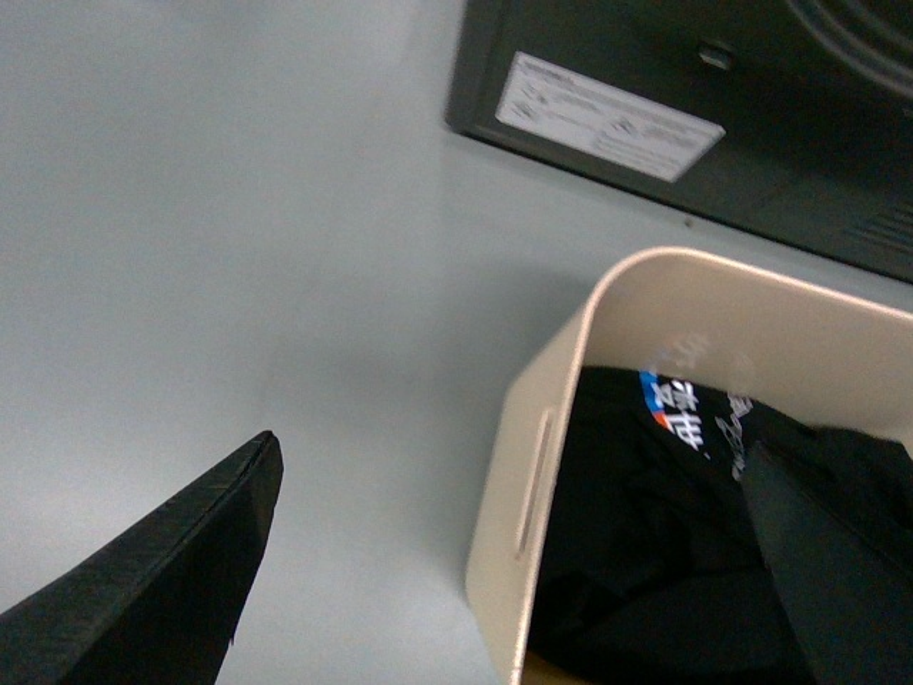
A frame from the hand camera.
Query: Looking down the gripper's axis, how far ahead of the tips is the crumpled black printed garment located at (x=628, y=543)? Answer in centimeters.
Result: Estimated 20.8 centimeters.
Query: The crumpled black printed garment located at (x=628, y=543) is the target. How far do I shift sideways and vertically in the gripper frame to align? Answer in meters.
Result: It's 0.115 meters to the right and 0.260 meters down.
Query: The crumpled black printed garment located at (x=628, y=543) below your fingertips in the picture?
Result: Yes.
